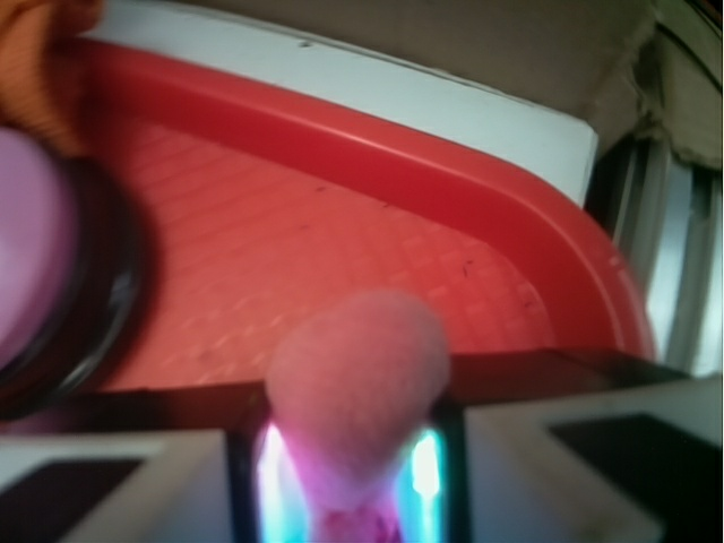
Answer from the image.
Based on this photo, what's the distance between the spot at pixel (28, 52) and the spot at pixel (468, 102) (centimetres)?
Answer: around 13.7 centimeters
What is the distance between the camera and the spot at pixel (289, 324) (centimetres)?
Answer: around 10.6 centimeters
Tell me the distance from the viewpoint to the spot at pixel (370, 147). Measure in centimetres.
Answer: around 10.4 centimeters
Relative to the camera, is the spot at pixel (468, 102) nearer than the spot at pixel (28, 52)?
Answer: no
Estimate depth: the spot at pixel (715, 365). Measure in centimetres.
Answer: around 9.0 centimeters
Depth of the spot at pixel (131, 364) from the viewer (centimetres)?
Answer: around 10.5 centimeters
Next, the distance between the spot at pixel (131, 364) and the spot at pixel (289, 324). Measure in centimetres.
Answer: around 4.7 centimeters
